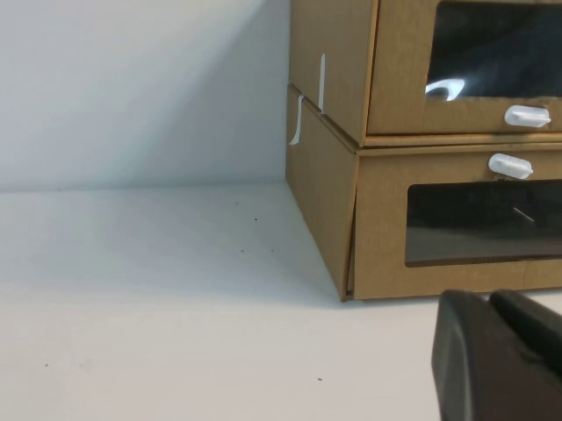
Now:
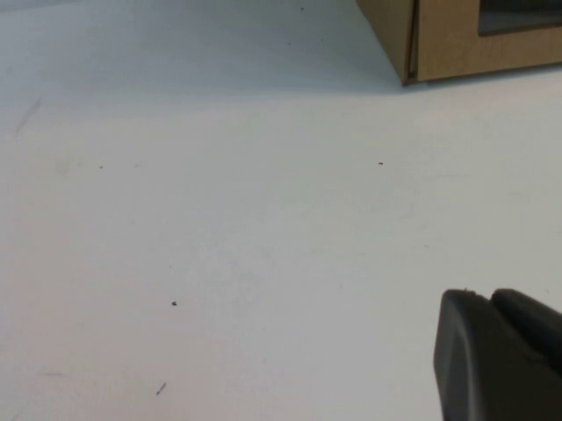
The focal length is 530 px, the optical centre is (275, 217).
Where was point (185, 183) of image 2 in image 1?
[128, 388]
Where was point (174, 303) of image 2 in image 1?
out of view
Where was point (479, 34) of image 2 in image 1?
[406, 265]
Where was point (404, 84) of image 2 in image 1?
[342, 300]
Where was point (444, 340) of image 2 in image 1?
on the gripper
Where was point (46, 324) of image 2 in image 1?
out of view
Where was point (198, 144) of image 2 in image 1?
[146, 345]
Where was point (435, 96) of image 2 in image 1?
[370, 315]
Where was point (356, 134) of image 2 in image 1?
[297, 346]
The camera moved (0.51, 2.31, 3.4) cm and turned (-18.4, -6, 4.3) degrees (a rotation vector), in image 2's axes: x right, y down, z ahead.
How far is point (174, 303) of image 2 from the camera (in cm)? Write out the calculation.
In image 1: out of view, so can't triangulate
Estimated depth ≈ 29.1 cm
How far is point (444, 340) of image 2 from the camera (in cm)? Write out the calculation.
In image 1: it moves with the camera, so can't triangulate
Estimated depth ≈ 11.1 cm
